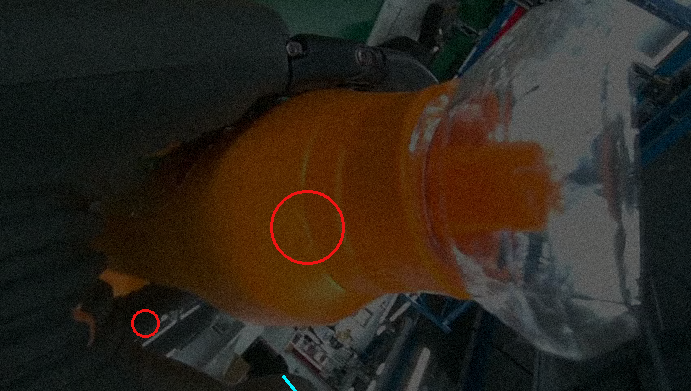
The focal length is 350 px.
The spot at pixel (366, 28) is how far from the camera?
698 millimeters
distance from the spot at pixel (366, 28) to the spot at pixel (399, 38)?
154 millimeters
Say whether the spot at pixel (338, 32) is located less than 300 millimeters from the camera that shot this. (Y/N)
N
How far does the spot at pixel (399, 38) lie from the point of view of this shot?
822 millimeters
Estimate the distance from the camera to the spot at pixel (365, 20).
674 millimeters
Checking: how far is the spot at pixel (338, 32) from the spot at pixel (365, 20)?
85 millimeters
